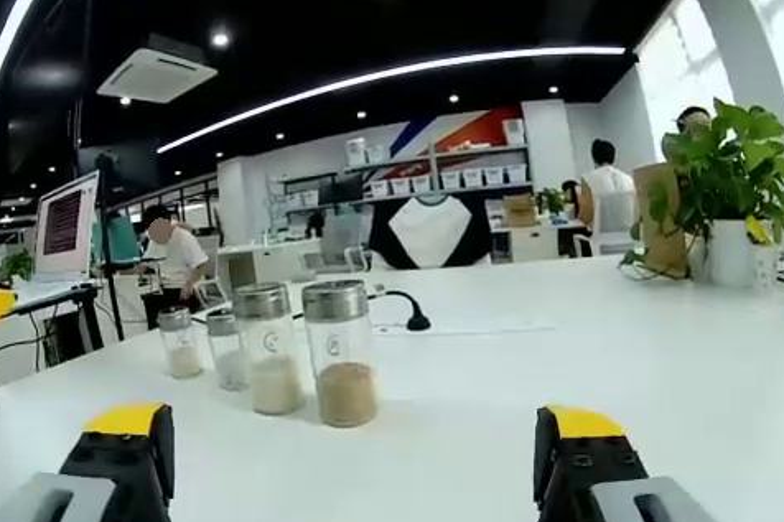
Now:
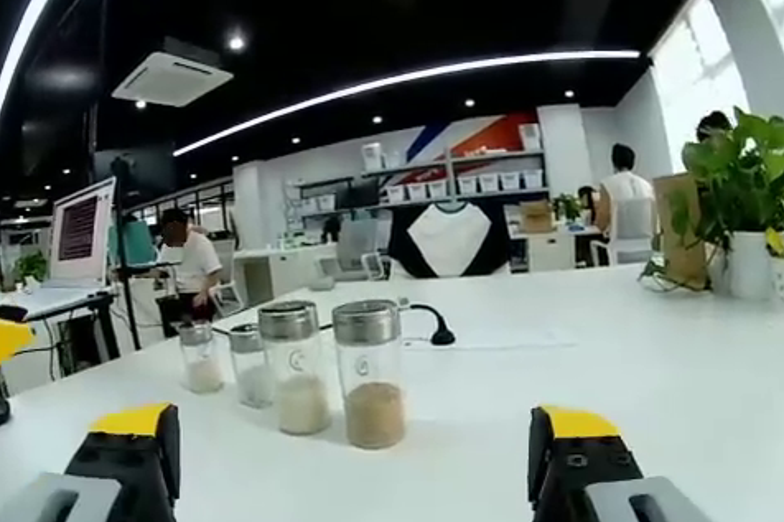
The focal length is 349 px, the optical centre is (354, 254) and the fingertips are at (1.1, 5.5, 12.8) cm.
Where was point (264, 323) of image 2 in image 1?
[237, 303]
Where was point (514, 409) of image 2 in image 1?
[492, 391]
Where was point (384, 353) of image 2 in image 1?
[354, 332]
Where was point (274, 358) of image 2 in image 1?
[248, 340]
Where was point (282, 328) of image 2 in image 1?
[254, 307]
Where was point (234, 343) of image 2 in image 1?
[211, 327]
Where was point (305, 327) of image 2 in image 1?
[277, 307]
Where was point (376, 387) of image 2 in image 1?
[347, 367]
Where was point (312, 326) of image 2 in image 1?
[283, 306]
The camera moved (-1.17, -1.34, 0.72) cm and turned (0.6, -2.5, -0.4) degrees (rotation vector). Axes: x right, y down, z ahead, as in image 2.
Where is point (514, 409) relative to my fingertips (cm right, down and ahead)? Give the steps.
Same point in image 1: (492, 391)
Lens distortion: too large to triangulate
Depth by eye ≈ 28.4 cm
Right of the camera ≈ 15.3 cm
Down from the camera ≈ 14.8 cm
From the fingertips = (right, down, depth) − fingertips = (15.3, 14.8, 28.4) − (1.1, 5.5, 12.8) = (14.2, 9.3, 15.6) cm
Would closing now pinch that exact spot? no
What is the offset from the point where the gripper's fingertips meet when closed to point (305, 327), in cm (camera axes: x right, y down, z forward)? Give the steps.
Same point in image 1: (277, 307)
Lens distortion: small
With the camera's turn undone = (277, 307) rotated by (-0.6, 2.5, 0.4) degrees = (292, 310)
Disparity in y = 310 − 327 = -17 px
Pixels from centre = 310 − 254 = 56 px
Depth = (focal length × move down − pixels from centre × move ahead) / disparity = (349 × (-1.34) − 56 × 0.72) / (-17) = (-467.66 − 40.32) / (-17) = -507.98 / (-17) = 29.9 cm
Right of the camera ≈ -4.3 cm
Down from the camera ≈ 6.4 cm
From the fingertips = (right, down, depth) − fingertips = (-4.3, 6.4, 29.9) − (1.1, 5.5, 12.8) = (-5.4, 0.9, 17.1) cm
Would closing now pinch that exact spot? no
